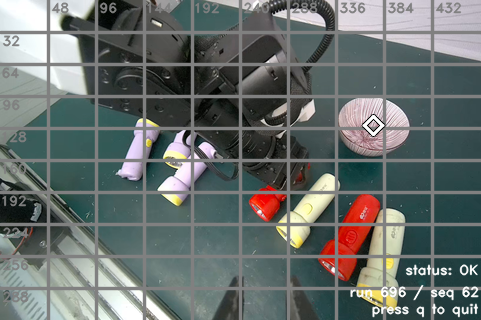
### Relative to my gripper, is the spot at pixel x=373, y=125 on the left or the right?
right

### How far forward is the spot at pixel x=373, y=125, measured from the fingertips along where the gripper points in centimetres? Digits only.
32.2

